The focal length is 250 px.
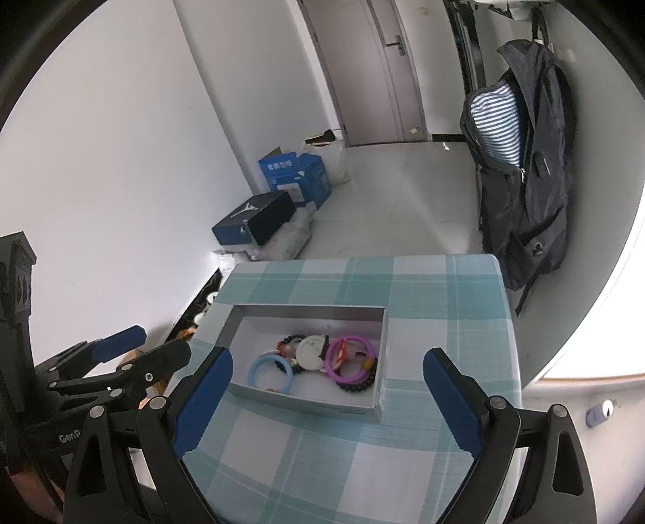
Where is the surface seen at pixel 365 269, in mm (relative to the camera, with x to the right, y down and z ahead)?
(52, -14, 356)

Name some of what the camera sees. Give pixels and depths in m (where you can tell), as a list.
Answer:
- shallow grey box (306,401): 0.187 m
- purple ring (373,355)
- black beaded bracelet (357,386)
- light blue ring (253,372)

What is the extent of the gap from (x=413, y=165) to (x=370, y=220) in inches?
30.92

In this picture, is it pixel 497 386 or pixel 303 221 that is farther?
pixel 303 221

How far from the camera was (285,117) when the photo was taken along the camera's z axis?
1.512 metres

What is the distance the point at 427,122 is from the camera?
1838mm

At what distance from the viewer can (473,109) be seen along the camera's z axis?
9.72 inches

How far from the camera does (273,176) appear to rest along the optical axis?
135.5 centimetres

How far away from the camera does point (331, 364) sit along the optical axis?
0.250 metres

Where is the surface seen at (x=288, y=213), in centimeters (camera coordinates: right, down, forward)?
(-20.0, -32.5, 119.2)

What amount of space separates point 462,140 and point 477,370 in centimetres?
237.5

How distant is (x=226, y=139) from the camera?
1.086m

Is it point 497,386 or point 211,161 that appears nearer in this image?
point 497,386

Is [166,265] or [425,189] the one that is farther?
[425,189]

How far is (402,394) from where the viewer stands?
22.2 centimetres

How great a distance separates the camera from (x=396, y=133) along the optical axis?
2.050m

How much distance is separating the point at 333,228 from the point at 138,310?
1.008m

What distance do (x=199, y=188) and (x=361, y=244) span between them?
0.815m
